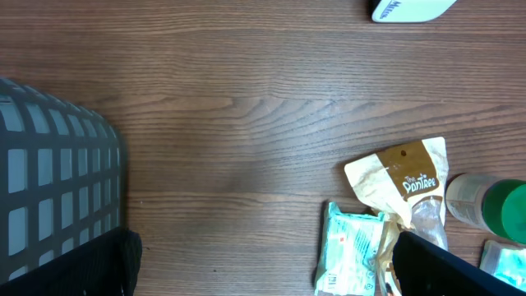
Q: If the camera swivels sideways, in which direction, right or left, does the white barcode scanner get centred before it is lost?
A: right
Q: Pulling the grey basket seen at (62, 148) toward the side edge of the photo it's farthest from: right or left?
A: right
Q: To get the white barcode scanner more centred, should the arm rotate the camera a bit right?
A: yes
